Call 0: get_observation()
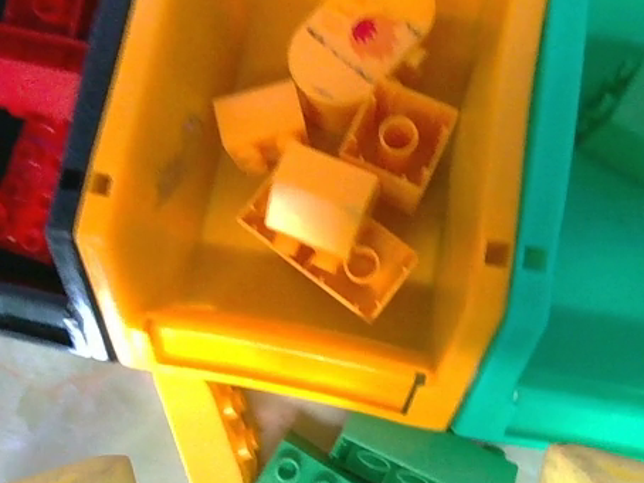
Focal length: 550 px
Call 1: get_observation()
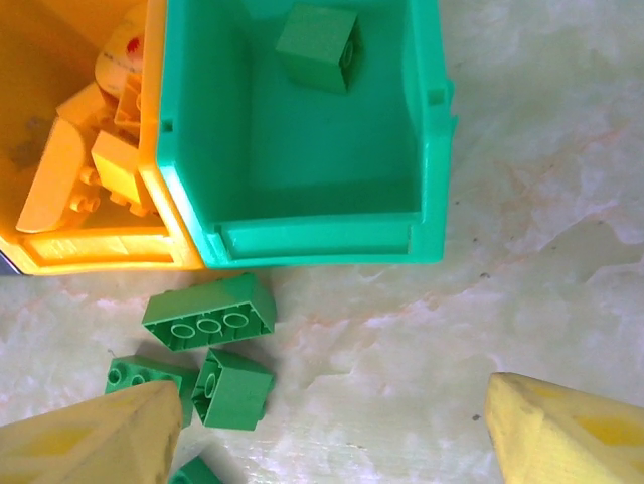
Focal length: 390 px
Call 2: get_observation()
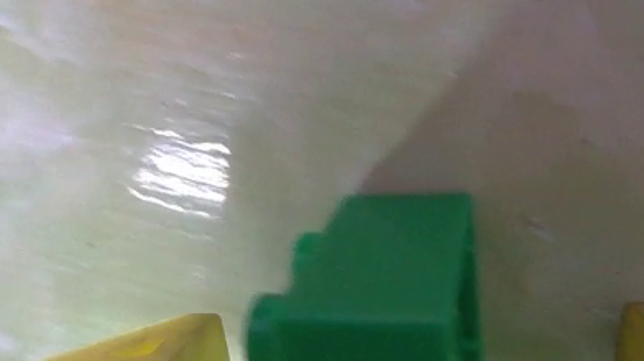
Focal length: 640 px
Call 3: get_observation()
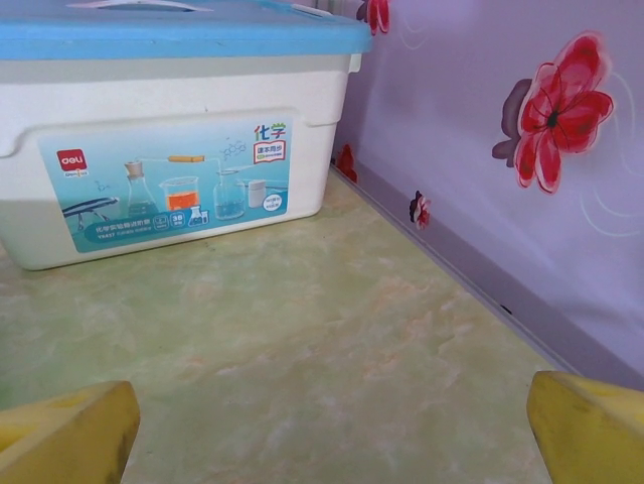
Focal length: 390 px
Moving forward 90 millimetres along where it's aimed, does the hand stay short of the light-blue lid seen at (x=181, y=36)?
yep
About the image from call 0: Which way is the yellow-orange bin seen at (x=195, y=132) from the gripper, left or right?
left
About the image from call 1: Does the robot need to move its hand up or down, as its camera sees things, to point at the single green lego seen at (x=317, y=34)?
up
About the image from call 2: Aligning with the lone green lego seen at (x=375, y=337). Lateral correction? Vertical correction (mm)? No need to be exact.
left 5 millimetres, up 22 millimetres
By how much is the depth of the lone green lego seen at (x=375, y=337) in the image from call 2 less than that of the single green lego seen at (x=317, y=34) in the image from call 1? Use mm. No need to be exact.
147 millimetres
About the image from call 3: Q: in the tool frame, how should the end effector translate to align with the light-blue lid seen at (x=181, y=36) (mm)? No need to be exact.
left 92 millimetres, up 87 millimetres
